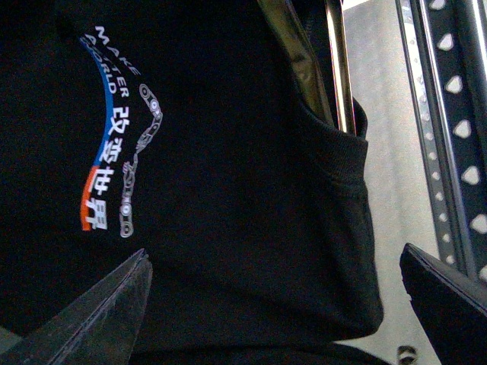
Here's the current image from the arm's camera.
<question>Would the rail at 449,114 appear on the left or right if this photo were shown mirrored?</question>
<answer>left</answer>
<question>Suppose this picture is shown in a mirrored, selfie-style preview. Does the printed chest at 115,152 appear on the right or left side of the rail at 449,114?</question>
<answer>right</answer>
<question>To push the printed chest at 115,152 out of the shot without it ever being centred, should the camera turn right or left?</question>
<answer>right</answer>
